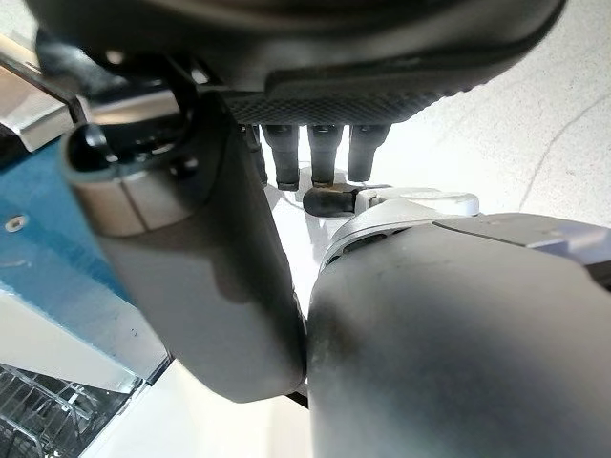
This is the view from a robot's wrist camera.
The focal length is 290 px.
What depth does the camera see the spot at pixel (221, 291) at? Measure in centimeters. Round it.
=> 6 centimeters
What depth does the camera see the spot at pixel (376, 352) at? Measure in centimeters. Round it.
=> 6 centimeters
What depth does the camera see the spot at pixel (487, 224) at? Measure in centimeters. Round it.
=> 9 centimeters
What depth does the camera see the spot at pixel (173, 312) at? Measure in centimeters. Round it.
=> 6 centimeters
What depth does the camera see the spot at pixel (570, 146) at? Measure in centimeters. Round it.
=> 56 centimeters
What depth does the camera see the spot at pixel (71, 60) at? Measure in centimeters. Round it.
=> 4 centimeters
